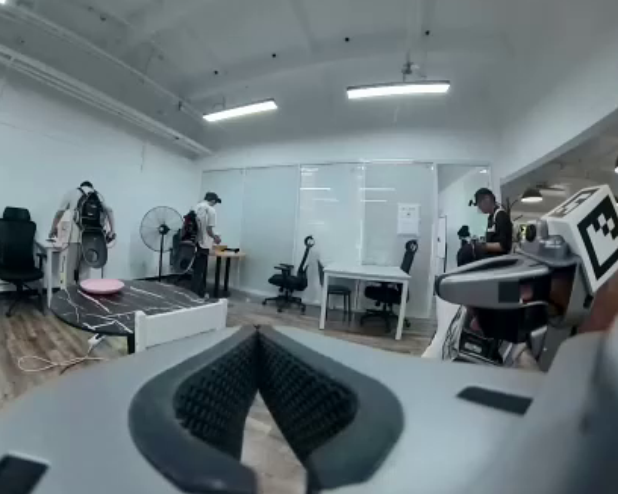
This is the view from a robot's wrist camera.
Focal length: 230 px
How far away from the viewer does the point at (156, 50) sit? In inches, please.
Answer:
I'd say 82.8 inches.
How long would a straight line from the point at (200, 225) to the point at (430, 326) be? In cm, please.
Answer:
roughly 347.9 centimetres
